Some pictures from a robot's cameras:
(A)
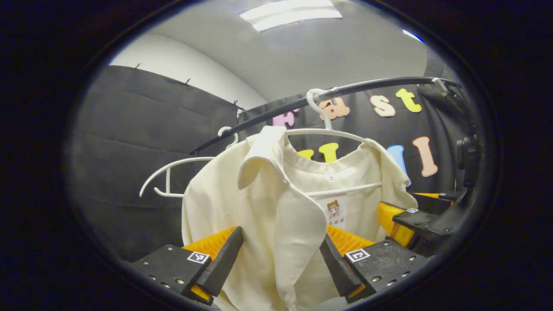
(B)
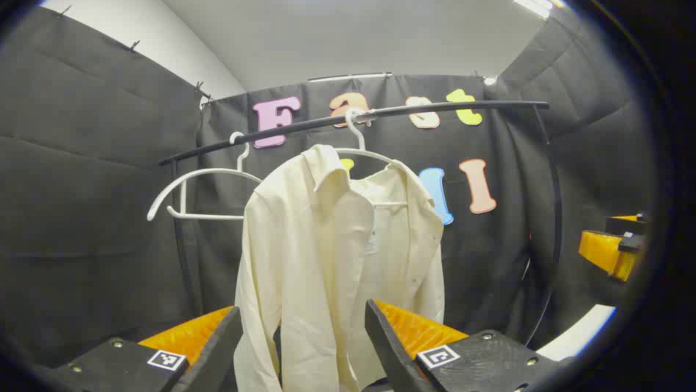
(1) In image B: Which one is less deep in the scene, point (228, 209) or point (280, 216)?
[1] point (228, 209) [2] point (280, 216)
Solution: 2
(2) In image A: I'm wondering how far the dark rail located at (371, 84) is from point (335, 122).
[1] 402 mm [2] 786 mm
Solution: 2
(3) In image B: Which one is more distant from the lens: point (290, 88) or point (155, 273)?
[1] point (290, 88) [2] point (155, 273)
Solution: 1
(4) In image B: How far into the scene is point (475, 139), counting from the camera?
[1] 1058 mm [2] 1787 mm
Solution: 1
